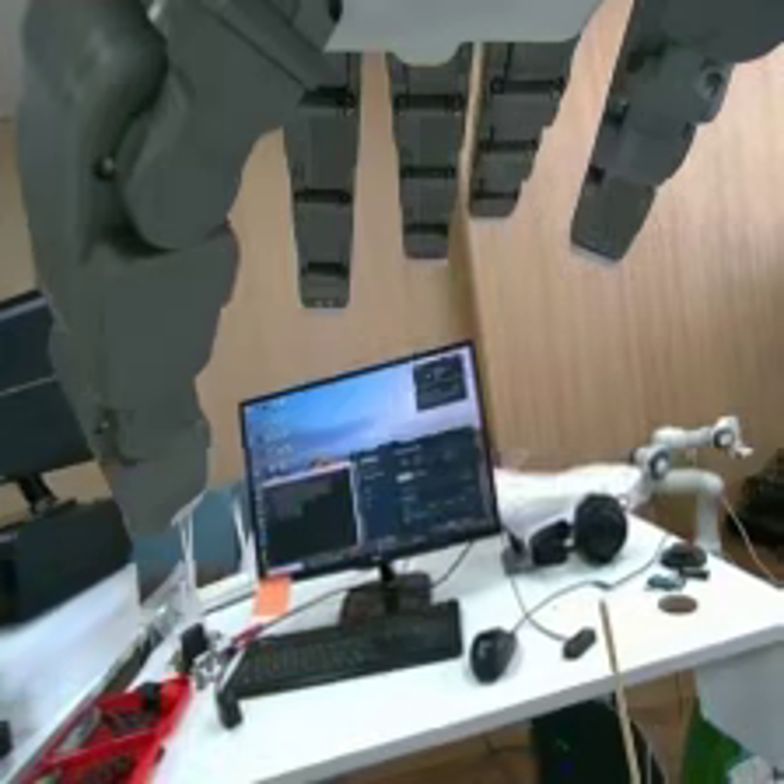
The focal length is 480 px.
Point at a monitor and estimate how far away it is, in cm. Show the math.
Location: (372, 467)
Endpoints: (250, 483), (488, 443)
Apparent size = √((488 - 250)² + (483 - 443)²) = 241 px
Real size ≈ 52.7 cm
Distance from the camera = focal length × real size / apparent size = 480 × 52.7 / 241 = 105.0 cm
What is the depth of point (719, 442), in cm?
240.7
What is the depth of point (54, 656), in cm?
94.8
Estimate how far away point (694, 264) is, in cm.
265.6
